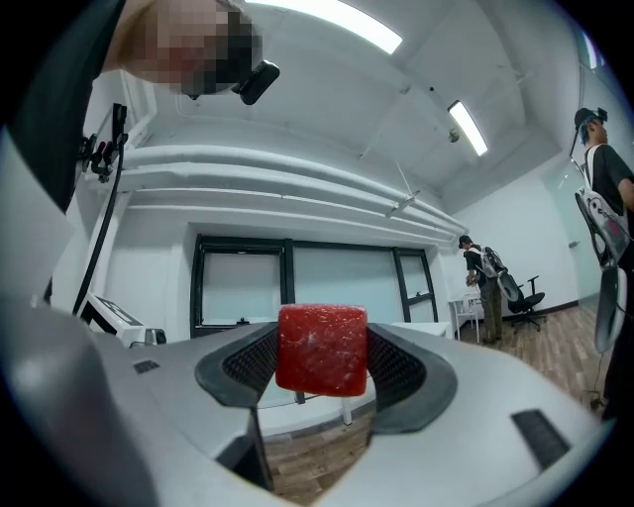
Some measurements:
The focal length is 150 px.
Relative to the camera, the red meat cube located at (322, 350) sits at a depth of 0.1 m.
The direct distance between the red meat cube located at (322, 350) and the spot at (359, 151) works out to 2.6 m.
The camera is separated from the spot at (296, 144) by 1.7 m.
Ranking the spot at (417, 274) and the spot at (206, 164) by depth, the farther comes out as the spot at (417, 274).
The spot at (406, 156) appears at a camera distance of 2.2 m.
From the viewpoint of this photo, the spot at (359, 151) is 2.0 m away.
Looking through the camera, the spot at (362, 187) is about 1.2 m away.
